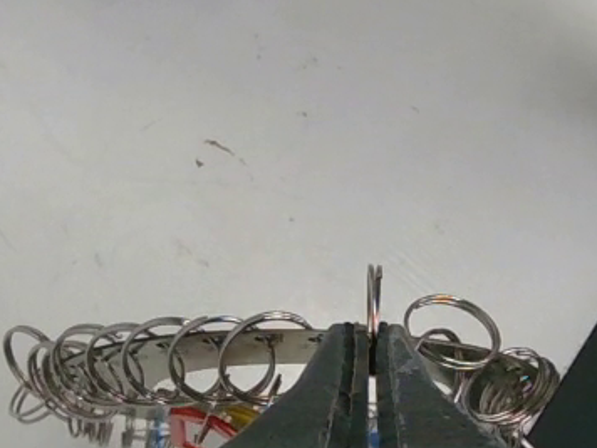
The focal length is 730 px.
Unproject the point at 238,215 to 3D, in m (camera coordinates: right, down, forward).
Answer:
(-0.032, -0.004, 0.412)

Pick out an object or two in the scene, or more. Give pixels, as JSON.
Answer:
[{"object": "keyring", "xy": [230, 341]}]

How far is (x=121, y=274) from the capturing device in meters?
0.385

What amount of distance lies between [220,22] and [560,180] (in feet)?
0.792

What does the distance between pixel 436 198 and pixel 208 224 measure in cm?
13.8

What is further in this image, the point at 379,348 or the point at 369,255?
the point at 369,255

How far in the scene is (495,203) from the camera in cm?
44.6

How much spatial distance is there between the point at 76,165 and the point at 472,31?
28.3 cm

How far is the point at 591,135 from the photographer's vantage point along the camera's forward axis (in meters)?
0.485

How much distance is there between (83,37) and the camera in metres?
0.449

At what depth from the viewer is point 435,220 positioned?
1.419 ft

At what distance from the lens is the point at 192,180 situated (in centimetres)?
41.8

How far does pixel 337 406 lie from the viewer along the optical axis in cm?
9.6

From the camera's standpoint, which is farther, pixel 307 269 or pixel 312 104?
pixel 312 104

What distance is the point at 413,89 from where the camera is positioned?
47.7 cm

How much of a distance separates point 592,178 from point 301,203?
0.200 m

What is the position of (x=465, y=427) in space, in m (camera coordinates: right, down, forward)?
(0.020, 0.025, 0.087)

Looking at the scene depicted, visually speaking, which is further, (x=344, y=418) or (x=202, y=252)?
(x=202, y=252)
